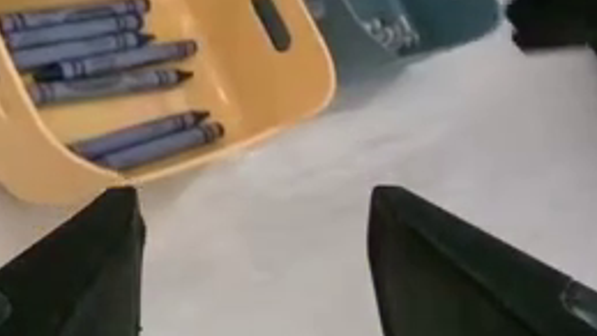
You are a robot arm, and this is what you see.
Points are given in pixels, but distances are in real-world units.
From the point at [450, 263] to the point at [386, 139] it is 37 centimeters.
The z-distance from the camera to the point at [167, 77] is 34 centimeters.
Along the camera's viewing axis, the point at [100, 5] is 33 centimeters out.
